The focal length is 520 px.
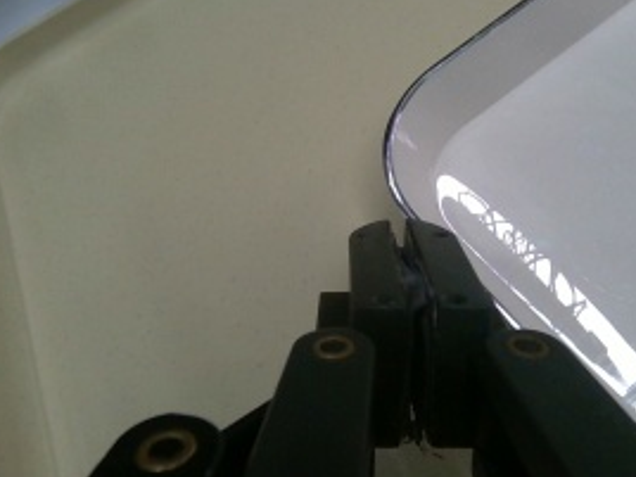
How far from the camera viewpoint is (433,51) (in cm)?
15.3

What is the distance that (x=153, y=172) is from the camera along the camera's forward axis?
16.6 cm

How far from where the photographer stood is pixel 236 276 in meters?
0.138

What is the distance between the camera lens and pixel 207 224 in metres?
0.150

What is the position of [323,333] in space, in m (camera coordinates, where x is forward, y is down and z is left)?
(0.071, 0.013, -0.001)

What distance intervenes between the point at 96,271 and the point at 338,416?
11.9cm

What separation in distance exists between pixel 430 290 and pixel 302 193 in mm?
73

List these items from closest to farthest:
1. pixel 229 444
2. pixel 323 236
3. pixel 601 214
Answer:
pixel 229 444, pixel 601 214, pixel 323 236

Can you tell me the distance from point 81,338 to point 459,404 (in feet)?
0.364

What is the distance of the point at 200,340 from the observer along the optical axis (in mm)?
133

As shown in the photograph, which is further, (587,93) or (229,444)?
(587,93)

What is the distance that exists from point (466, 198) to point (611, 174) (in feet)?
0.117

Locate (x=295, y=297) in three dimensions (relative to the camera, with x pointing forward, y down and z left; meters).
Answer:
(0.130, 0.015, 0.005)

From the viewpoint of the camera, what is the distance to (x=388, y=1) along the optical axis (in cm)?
16.9

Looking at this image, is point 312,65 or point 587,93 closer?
point 587,93

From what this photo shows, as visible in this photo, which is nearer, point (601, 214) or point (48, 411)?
point (601, 214)

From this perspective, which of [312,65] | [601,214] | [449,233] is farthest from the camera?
[312,65]

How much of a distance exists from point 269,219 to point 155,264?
1.38 inches

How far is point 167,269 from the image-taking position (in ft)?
0.482

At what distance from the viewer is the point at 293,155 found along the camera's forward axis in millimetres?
151

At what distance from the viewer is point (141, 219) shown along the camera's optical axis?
0.520 ft

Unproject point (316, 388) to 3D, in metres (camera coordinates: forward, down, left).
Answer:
(0.061, 0.018, 0.000)

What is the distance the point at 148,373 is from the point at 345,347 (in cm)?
8.2
